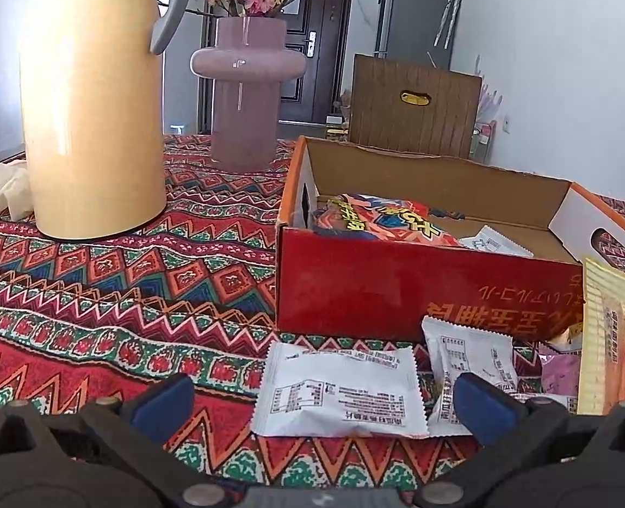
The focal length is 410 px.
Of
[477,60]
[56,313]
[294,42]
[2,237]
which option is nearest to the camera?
[56,313]

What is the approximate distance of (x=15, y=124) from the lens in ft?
7.884

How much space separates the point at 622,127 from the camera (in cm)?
93.4

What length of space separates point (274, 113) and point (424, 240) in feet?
1.132

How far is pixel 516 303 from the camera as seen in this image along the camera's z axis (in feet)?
0.731

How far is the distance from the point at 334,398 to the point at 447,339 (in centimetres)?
8.1

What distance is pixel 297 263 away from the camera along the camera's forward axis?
0.215 meters

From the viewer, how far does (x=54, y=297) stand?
0.242m

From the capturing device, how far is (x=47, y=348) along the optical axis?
0.202m

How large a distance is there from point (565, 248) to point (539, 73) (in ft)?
4.810

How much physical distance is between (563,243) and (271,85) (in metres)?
0.396

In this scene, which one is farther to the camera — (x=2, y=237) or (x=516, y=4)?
(x=516, y=4)

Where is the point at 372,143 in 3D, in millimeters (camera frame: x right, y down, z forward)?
(178, -333, 1186)

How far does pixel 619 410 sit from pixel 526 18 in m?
2.065

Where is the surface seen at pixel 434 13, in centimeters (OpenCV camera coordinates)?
(88.1, -178.9, 252.5)

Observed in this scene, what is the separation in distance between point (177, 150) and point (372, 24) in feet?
13.224

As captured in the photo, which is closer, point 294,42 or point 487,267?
point 487,267

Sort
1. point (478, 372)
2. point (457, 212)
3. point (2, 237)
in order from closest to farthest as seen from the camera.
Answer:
point (478, 372), point (2, 237), point (457, 212)

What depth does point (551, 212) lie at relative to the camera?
42.6 cm

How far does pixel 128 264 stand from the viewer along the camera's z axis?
0.292 m

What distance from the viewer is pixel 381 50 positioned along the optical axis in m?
2.739

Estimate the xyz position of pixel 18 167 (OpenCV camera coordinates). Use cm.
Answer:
(-33.4, -10.3, 36.7)
